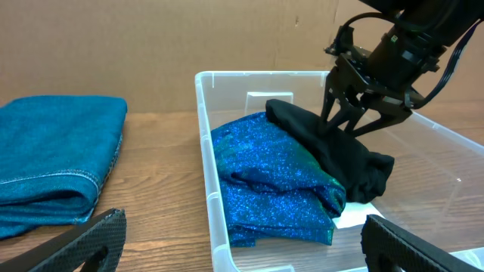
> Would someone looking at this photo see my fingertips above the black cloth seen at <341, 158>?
no
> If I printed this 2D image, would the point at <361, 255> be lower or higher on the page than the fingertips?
lower
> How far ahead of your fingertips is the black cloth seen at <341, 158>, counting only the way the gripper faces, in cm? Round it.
20 cm
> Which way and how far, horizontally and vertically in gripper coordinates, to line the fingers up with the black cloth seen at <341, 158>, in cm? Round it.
right 13 cm and down 9 cm
